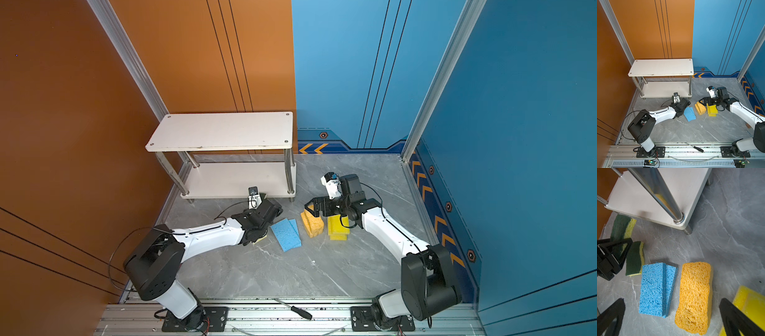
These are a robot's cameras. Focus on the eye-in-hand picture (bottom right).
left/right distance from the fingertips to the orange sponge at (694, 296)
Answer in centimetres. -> 3.9 centimetres right
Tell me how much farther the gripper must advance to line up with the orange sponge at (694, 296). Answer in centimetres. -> 5.0 centimetres
